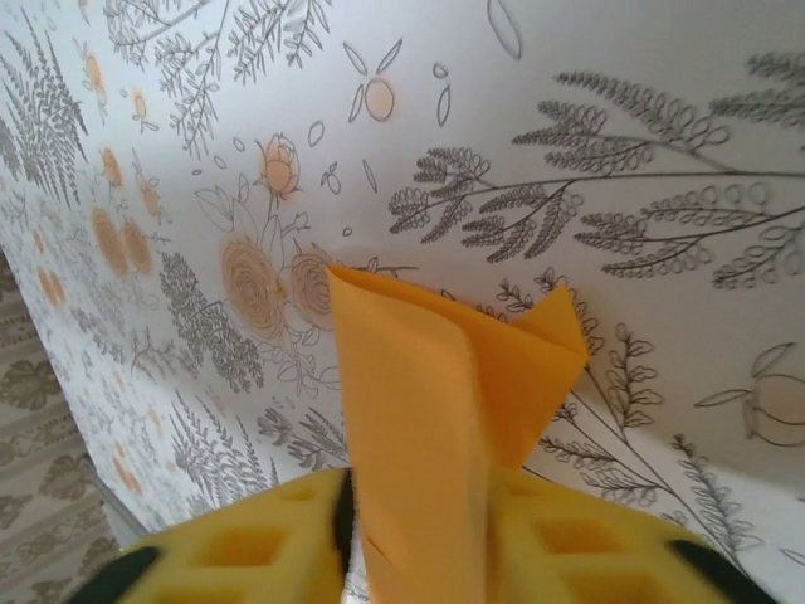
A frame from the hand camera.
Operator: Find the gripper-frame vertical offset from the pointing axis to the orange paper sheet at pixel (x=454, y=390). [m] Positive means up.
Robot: 0.003
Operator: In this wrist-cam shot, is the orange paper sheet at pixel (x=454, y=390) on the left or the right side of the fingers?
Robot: right
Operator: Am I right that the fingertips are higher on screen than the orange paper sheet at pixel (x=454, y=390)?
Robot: no
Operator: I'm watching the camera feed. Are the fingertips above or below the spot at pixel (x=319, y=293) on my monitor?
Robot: below
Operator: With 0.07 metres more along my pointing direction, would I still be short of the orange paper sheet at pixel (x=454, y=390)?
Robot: no
